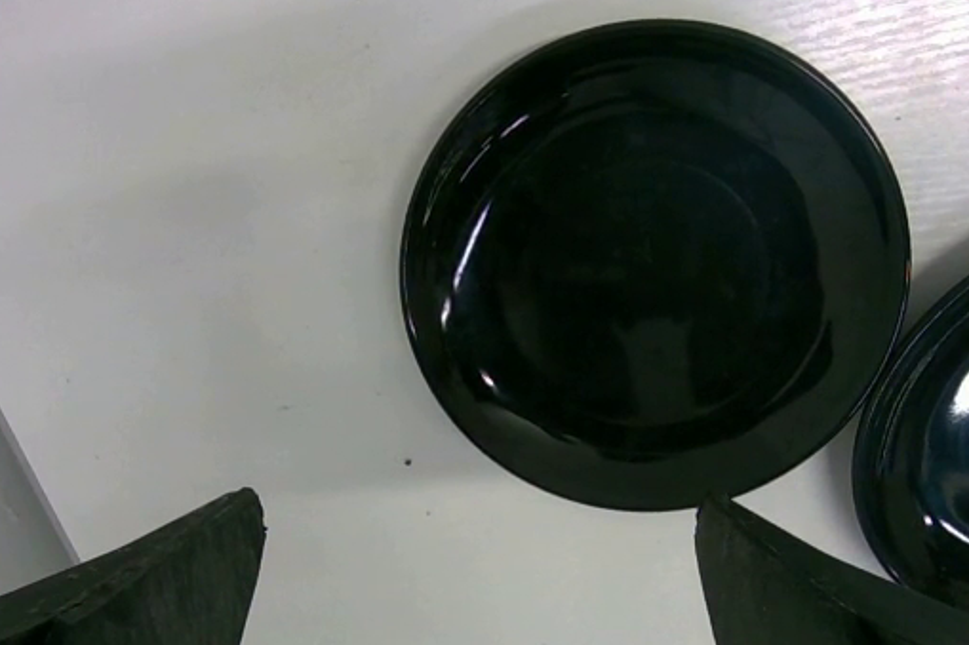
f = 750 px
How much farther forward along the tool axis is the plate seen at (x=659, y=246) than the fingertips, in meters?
~0.108 meters
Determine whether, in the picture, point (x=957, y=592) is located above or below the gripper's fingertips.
Below
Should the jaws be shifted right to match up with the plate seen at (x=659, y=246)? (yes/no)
Yes
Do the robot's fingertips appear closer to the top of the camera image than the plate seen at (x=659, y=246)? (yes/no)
No
